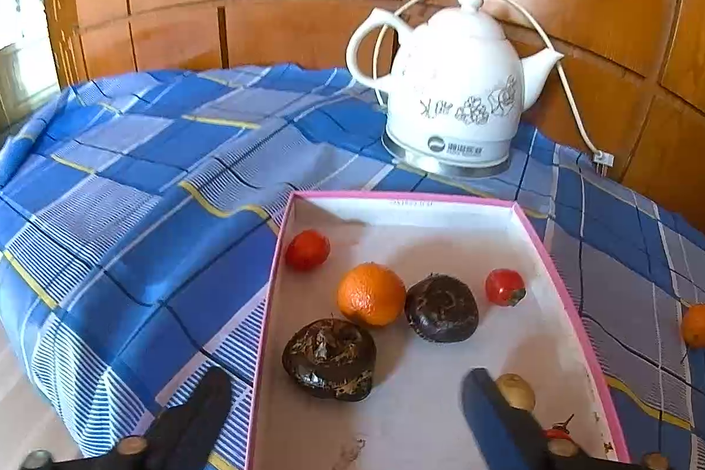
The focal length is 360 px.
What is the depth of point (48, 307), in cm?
21.8
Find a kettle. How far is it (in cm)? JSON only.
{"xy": [458, 86], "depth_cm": 29.7}
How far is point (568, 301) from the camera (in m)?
0.206
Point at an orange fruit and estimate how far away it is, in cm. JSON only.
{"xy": [370, 294], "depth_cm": 20.0}
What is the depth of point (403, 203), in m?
0.279
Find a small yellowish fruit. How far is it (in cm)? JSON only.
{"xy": [514, 388], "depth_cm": 16.7}
